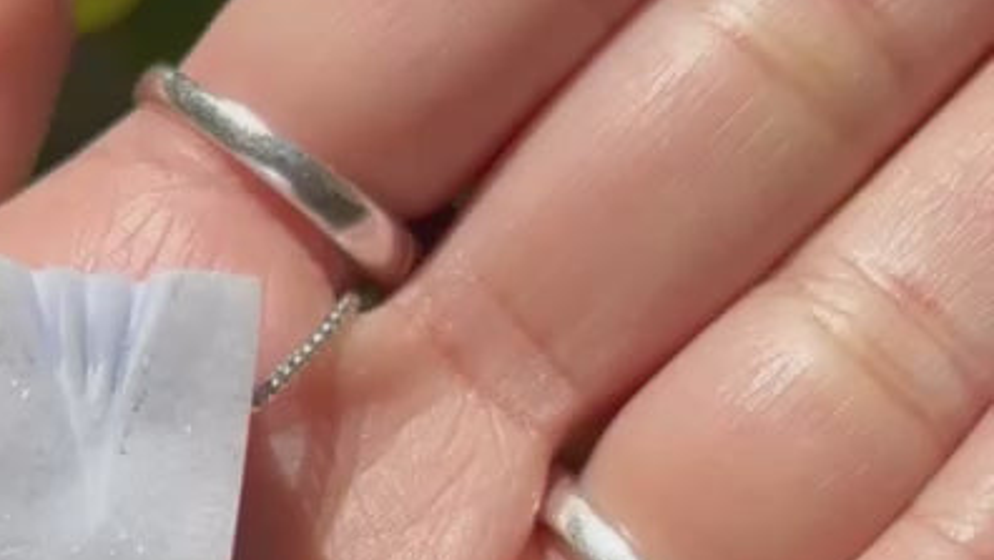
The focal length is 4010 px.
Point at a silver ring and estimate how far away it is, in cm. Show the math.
Location: (292, 174)
Endpoints: (149, 66), (410, 269)
Apparent size = sqrt((410 - 149)^2 + (269 - 66)^2) = 331 px
Physical size: about 2.0 cm
Distance from the camera = focal length * physical size / apparent size = 4010 * 2.0 / 331 = 24.2 cm
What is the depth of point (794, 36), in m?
0.24
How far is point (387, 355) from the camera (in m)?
0.24
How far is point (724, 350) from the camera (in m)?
0.24
